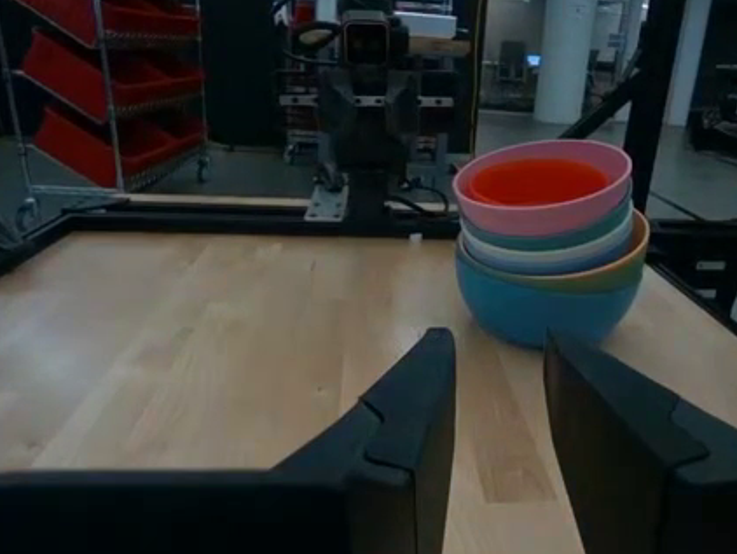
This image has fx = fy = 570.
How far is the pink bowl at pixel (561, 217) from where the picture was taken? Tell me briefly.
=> Roughly 42.6 centimetres.
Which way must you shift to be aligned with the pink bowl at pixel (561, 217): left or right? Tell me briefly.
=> Right, I think.
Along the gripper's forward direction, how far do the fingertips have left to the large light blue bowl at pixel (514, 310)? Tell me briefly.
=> 33.2 centimetres from the fingertips.
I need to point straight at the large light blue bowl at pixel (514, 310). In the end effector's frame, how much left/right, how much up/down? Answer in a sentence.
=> The gripper should go 3.8 centimetres to the right and 14.8 centimetres down.
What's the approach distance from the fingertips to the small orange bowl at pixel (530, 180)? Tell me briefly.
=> Roughly 43.4 centimetres ahead of the tips.
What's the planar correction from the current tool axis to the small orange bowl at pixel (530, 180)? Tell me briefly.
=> You'd move 6.0 centimetres to the right and 6.1 centimetres down.
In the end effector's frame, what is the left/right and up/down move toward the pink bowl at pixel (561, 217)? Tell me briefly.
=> It's 6.9 centimetres to the right and 6.3 centimetres down.
